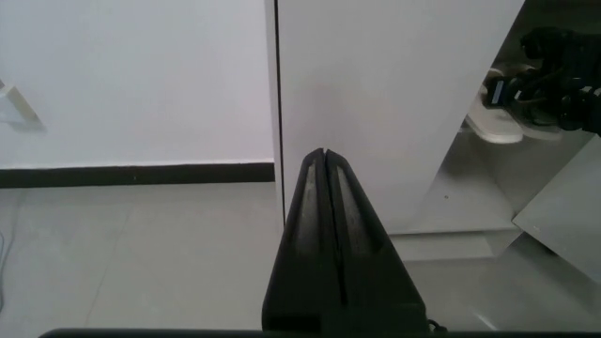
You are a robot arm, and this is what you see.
In this image, the depth of the spot at pixel (510,154) is roughly 60 centimetres.
Along the camera's viewing axis, the spot at pixel (507,164) is 61 centimetres out.
From the viewpoint, the spot at pixel (106,113) is farther than the spot at pixel (541,187) by approximately 10 centimetres.
Measured from the camera, the farther of the spot at pixel (128,191) and the spot at pixel (579,67) is the spot at pixel (128,191).
The estimated depth of the spot at pixel (559,319) from the camera is 62 centimetres.
